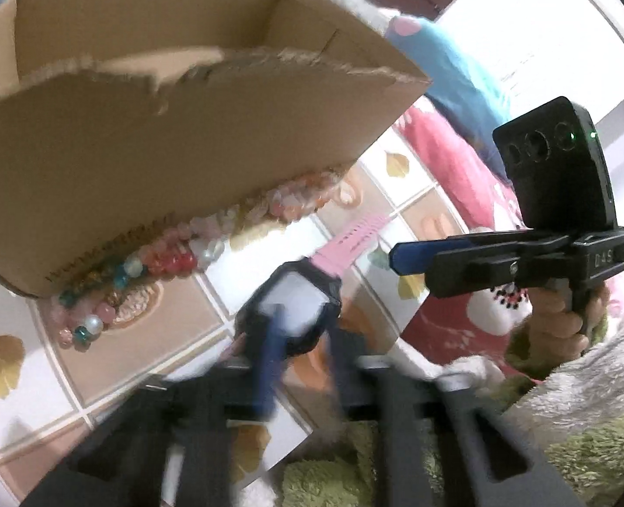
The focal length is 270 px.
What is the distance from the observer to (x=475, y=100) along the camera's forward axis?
0.40 m

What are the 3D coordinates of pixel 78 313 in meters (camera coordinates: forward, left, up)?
(0.097, 0.120, -0.033)

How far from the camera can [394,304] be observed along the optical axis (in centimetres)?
20.7

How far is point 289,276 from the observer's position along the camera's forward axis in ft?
0.48

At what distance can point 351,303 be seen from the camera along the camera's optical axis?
18.6 cm

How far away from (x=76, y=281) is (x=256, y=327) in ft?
0.34

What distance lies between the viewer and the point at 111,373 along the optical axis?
0.10m

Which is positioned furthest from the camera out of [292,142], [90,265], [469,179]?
[469,179]

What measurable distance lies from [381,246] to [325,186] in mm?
70

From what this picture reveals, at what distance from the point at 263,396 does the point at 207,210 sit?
0.406 feet

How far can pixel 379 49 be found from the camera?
179mm

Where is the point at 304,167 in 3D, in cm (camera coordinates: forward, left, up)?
(19.6, 0.5, 6.5)

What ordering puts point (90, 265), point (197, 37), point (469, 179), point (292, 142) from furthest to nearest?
point (469, 179)
point (197, 37)
point (292, 142)
point (90, 265)

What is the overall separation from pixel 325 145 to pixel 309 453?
8.03 inches

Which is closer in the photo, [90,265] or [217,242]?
[90,265]

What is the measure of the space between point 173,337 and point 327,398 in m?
0.10

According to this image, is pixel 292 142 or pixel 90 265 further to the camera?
pixel 292 142

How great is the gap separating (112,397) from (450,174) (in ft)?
1.45

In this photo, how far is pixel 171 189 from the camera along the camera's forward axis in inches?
4.52

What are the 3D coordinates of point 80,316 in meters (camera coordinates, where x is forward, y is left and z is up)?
(0.097, 0.119, -0.034)

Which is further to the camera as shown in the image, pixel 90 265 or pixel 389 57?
pixel 389 57

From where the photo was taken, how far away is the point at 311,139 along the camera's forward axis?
15.8 centimetres

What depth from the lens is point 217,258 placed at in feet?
0.50
